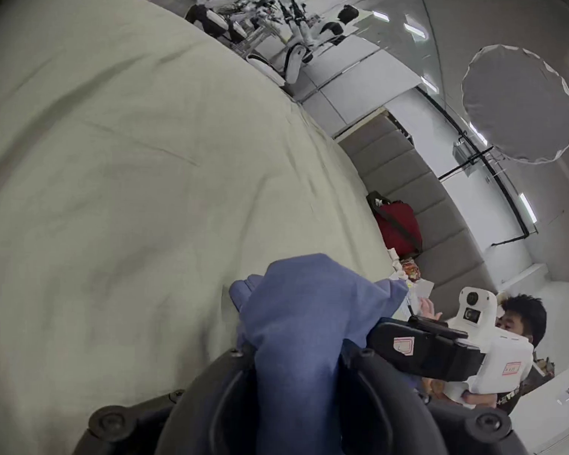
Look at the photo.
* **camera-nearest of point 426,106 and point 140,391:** Point 140,391.
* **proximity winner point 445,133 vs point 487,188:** Point 487,188.
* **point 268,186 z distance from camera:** 0.3 meters.
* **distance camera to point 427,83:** 5.7 meters.
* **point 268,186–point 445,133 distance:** 7.5 meters.
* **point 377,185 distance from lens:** 1.0 meters.
